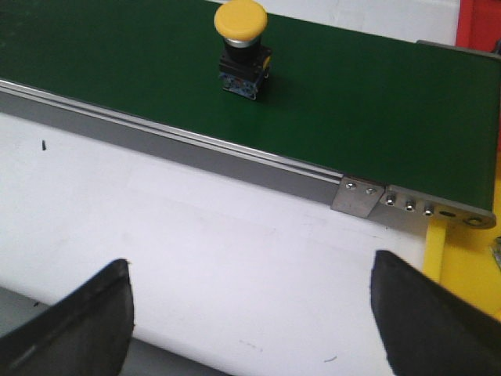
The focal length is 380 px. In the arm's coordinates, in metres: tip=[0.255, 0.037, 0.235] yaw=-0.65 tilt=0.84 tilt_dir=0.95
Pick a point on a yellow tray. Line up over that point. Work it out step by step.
Yellow tray: pixel (459, 262)
Where the gripper would land: (266, 345)
Error right in the picture ~ 0.168 m
Error up in the picture ~ 0.063 m
Picture right, in the arm's axes = (cos(yaw), sin(yaw)) = (cos(-0.65), sin(-0.65)) = (0.796, -0.605)
Picture up, in the arm's axes = (-sin(yaw), cos(yaw)) = (0.605, 0.796)
Move = error right * picture right + error up * picture up = 0.168 * (0.796, -0.605) + 0.063 * (0.605, 0.796) = (0.172, -0.051) m
Goal = tip + move = (0.255, 0.037) + (0.172, -0.051) = (0.427, -0.014) m
Length of the move = sqrt(0.172**2 + (-0.051)**2) = 0.179 m
Lined up before the move (within 0.02 m)? 0.179 >= 0.02, so no
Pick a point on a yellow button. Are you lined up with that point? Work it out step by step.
Yellow button: pixel (240, 19)
Where the gripper would land: (266, 345)
Error right in the picture ~ -0.009 m
Error up in the picture ~ 0.204 m
Picture right, in the arm's axes = (cos(yaw), sin(yaw)) = (cos(-0.65), sin(-0.65)) = (0.796, -0.605)
Picture up, in the arm's axes = (-sin(yaw), cos(yaw)) = (0.605, 0.796)
Move = error right * picture right + error up * picture up = -0.009 * (0.796, -0.605) + 0.204 * (0.605, 0.796) = (0.116, 0.168) m
Goal = tip + move = (0.255, 0.037) + (0.116, 0.168) = (0.371, 0.205) m
Length of the move = sqrt(0.116**2 + 0.168**2) = 0.204 m
Lined up (within 0.02 m)? 0.204 >= 0.02, so no
